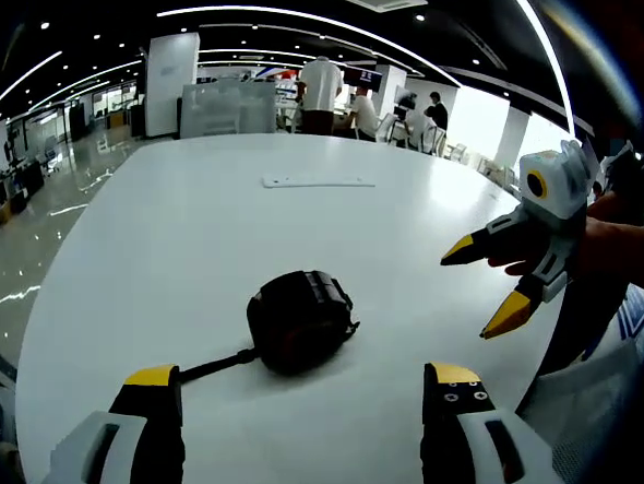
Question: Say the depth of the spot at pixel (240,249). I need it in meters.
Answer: About 0.293 m.

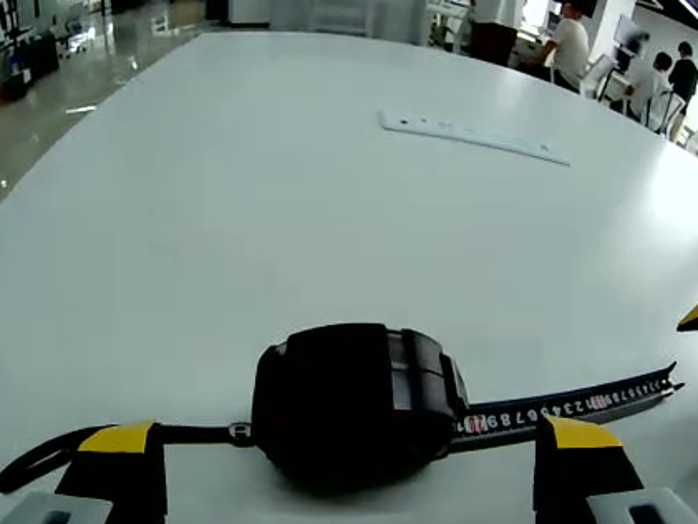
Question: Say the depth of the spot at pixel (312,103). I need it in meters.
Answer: About 0.405 m.

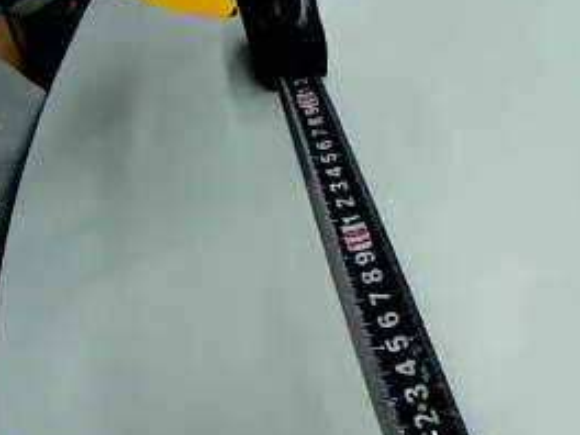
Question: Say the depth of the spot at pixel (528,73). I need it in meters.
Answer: About 0.238 m.

